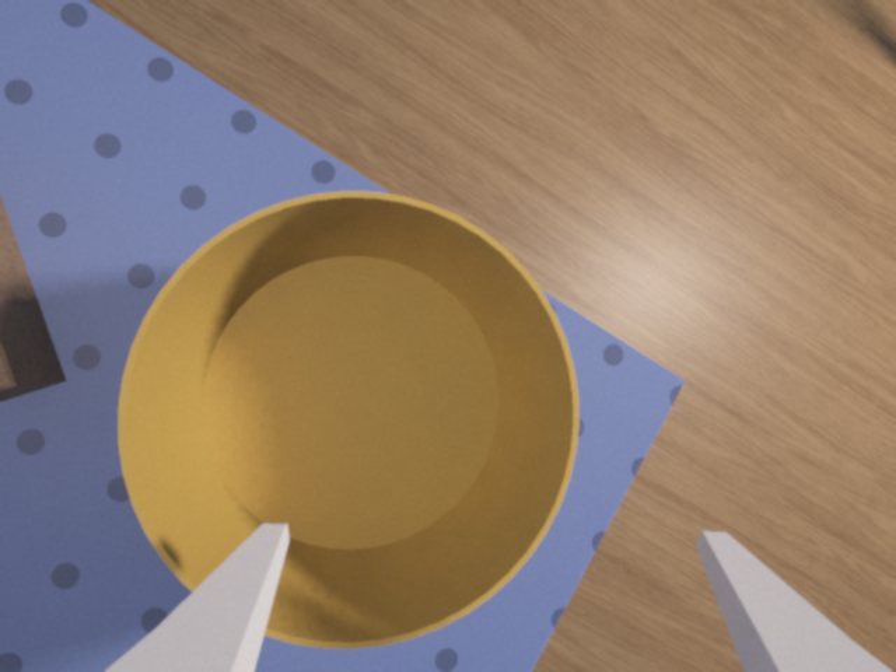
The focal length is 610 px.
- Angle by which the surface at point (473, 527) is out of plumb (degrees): 9
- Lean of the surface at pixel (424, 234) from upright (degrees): 5
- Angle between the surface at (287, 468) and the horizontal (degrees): 0
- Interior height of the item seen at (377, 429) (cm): 4.9
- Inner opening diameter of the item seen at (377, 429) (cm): 10.2
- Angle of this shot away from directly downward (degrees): 10
